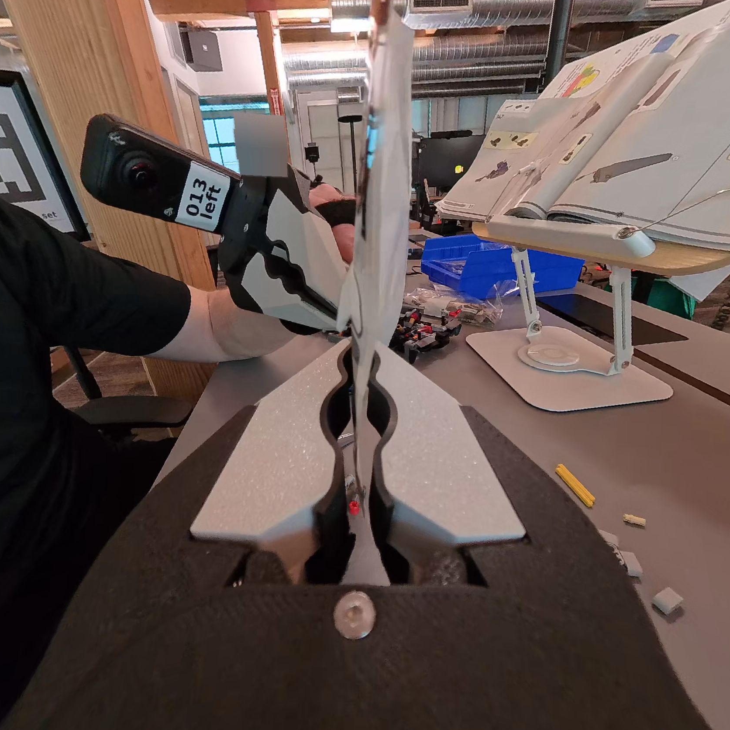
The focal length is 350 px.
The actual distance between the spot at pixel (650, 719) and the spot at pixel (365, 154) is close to 0.105 metres.
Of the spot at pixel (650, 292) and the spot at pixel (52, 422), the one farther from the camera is the spot at pixel (650, 292).
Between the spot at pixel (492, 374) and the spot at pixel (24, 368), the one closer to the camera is the spot at pixel (24, 368).
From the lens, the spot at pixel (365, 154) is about 0.083 metres away.
